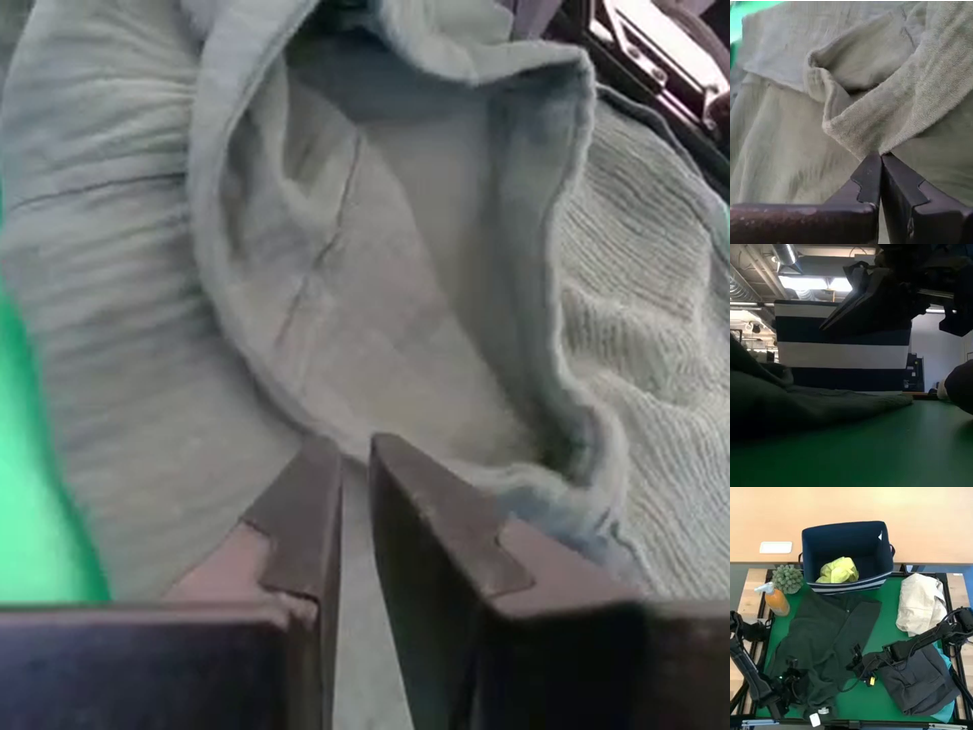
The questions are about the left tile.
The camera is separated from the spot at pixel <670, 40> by 484 mm.
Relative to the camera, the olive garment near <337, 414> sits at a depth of 191 mm.
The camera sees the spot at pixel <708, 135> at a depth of 431 mm.
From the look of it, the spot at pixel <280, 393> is 180 mm from the camera.
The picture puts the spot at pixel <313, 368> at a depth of 192 mm.
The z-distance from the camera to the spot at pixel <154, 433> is 169 mm.
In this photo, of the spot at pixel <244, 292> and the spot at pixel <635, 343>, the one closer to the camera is the spot at pixel <244, 292>.
